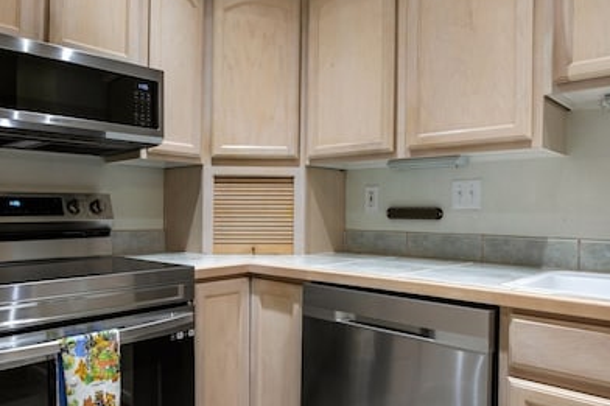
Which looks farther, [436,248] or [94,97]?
[436,248]

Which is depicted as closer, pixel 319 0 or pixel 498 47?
pixel 498 47

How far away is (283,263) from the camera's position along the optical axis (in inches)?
75.9

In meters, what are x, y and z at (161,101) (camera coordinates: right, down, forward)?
(-0.54, -0.38, 1.83)

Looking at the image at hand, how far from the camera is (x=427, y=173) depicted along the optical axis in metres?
2.20

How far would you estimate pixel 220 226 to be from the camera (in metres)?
2.26

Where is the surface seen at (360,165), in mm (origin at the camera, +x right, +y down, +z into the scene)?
(247, -173, 2332)

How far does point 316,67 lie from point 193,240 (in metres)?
0.95

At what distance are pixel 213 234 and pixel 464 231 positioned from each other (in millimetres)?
1063

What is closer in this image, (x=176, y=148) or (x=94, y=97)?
(x=94, y=97)

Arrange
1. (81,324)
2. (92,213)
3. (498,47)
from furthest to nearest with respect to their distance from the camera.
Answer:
1. (92,213)
2. (498,47)
3. (81,324)

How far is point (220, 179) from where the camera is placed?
7.42ft

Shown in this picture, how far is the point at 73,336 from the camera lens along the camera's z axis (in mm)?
1374

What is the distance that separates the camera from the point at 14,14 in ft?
5.16

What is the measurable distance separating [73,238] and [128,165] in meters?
0.43

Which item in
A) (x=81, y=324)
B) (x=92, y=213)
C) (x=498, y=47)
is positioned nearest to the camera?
(x=81, y=324)

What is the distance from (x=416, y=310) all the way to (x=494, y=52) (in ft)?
2.94

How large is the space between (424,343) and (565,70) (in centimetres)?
92

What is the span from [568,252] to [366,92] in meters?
0.93

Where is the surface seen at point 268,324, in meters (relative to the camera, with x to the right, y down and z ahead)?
(-0.14, 0.46, 1.91)

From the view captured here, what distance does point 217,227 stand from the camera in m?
2.26

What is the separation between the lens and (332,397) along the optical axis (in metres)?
1.69

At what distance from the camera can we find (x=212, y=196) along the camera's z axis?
2.24 meters
